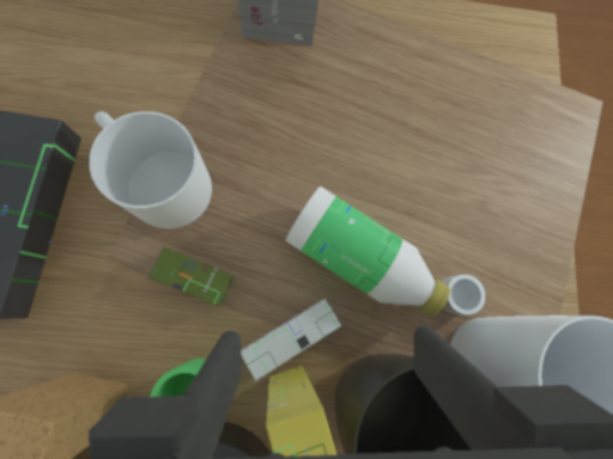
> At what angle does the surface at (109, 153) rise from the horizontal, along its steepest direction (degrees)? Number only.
90
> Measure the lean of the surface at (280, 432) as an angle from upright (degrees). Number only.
89
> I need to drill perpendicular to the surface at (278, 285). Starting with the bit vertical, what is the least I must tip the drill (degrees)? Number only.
0
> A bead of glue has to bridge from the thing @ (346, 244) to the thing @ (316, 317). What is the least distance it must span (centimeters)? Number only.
2
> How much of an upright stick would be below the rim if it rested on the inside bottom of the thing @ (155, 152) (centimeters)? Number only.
7
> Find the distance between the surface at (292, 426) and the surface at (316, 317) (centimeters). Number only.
12
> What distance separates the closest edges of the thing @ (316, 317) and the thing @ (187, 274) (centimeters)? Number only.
4
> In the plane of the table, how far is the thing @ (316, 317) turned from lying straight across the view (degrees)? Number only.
31
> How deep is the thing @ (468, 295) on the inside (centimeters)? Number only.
2
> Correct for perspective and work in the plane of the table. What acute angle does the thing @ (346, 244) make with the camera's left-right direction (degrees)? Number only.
33
